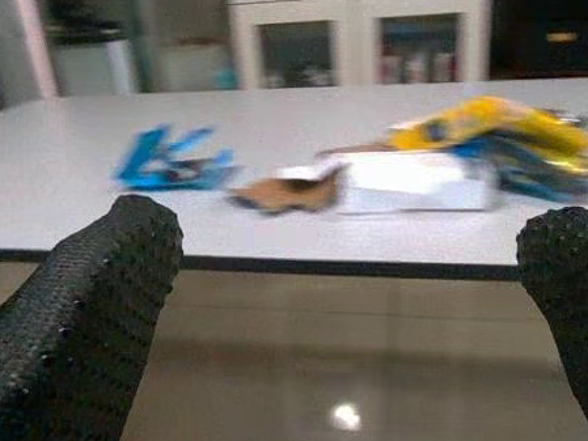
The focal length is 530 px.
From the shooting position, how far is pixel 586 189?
0.491 metres

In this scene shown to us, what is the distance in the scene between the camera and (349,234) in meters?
0.459

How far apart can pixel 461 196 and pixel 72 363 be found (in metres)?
0.450

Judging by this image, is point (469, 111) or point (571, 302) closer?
point (571, 302)

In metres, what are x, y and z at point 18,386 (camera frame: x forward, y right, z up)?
(0.058, -0.028, -0.017)

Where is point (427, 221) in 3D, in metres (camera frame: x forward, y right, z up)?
(0.469, 0.119, -0.001)

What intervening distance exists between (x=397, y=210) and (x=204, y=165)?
0.255 m

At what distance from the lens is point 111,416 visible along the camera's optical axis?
0.253 feet

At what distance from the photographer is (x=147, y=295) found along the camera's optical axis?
0.087 meters

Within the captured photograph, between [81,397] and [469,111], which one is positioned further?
[469,111]

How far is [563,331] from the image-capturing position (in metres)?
0.091

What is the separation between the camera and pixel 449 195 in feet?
1.570

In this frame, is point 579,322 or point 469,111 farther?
point 469,111

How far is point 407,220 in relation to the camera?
1.558 feet

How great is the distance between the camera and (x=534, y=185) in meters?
0.494

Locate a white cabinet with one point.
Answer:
[363, 33]

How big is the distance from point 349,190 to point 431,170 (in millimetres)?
82
